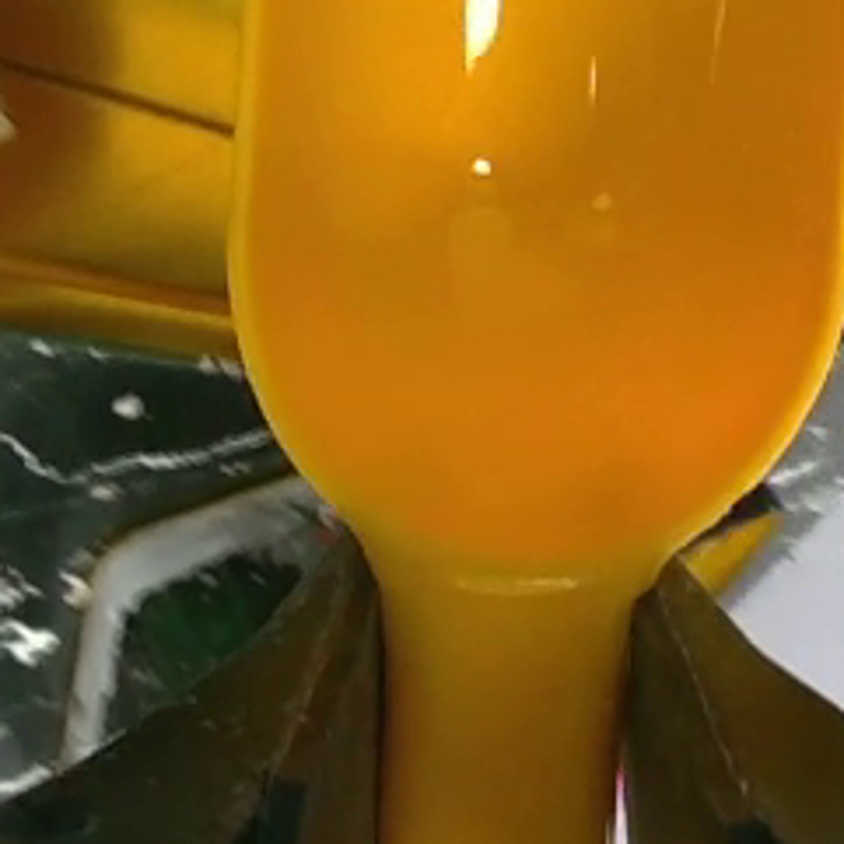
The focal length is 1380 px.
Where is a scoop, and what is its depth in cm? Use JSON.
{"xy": [555, 110], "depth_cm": 11.5}
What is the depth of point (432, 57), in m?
0.115
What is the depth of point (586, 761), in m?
0.124
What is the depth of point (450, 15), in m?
0.115
